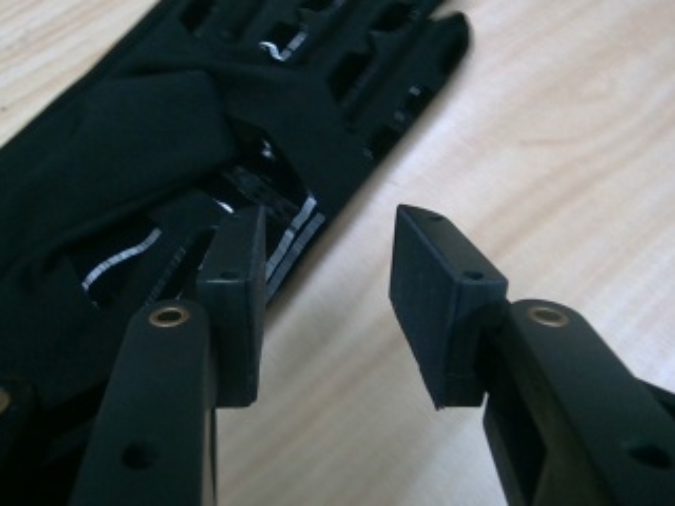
[INFO] point [74, 62] depth (inches): 6.2
[INFO] point [528, 159] to point [74, 62] straight line (inches): 6.3
[INFO] depth of point [479, 190] (inches): 5.8
